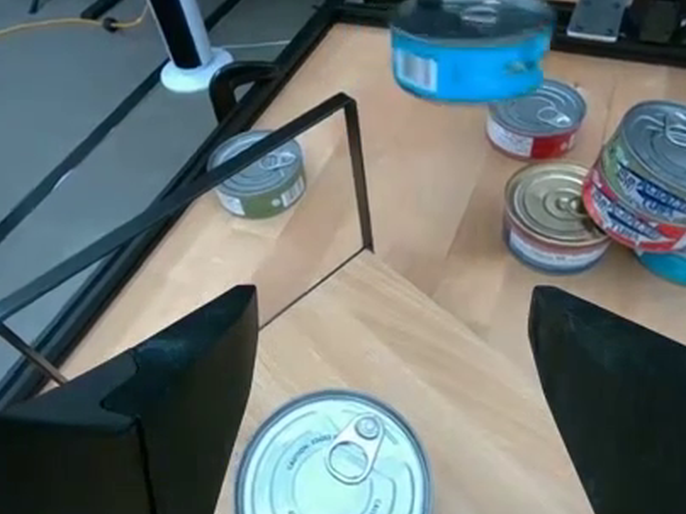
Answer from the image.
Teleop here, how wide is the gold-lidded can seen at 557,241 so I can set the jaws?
Probably around 0.062 metres.

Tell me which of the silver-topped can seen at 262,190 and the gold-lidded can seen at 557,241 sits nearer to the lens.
The gold-lidded can is nearer.

